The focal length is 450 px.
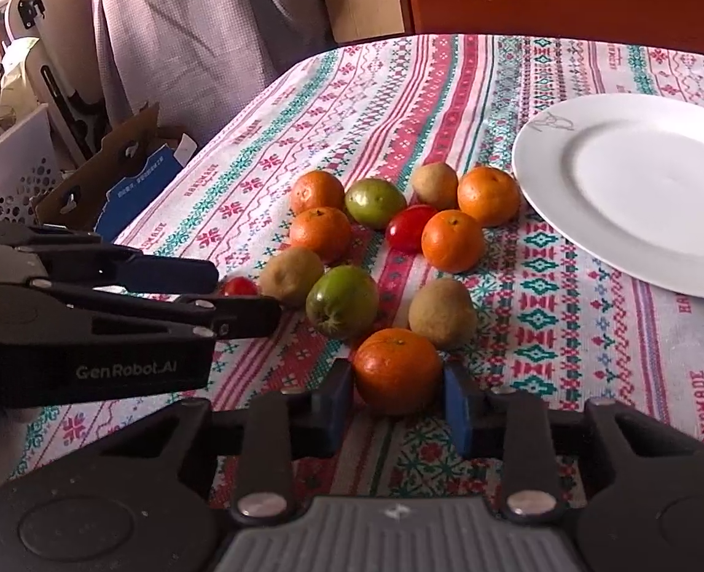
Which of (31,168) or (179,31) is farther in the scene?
(31,168)

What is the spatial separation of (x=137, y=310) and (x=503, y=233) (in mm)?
177

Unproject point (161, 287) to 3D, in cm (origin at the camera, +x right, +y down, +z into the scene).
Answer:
(-9.5, 0.1, 21.6)

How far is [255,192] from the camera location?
0.306 meters

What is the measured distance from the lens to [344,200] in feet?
0.825

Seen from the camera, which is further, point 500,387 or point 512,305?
point 512,305

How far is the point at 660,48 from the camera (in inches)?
12.63

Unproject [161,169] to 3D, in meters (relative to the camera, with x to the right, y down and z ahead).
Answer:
(-0.246, -0.145, 0.539)

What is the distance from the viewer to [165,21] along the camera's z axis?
0.516 m

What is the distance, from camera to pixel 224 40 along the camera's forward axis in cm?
53.7

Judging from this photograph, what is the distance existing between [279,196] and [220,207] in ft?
0.148

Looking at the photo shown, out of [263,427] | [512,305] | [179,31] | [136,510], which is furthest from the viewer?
[179,31]

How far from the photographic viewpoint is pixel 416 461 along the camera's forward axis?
14.7cm

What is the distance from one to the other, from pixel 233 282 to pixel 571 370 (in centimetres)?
15.6

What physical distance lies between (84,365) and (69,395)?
0.40 inches

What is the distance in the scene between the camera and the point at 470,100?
337mm

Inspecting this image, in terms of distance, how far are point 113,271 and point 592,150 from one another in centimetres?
28.2

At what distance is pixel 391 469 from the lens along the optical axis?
148 mm

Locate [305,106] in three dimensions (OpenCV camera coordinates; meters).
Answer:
(-0.045, -0.163, 0.396)

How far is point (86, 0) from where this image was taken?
59.2cm

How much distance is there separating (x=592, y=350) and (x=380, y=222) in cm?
12.5

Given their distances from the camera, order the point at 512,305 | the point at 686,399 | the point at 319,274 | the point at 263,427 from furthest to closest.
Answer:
the point at 319,274
the point at 512,305
the point at 686,399
the point at 263,427

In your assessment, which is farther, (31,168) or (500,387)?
(31,168)
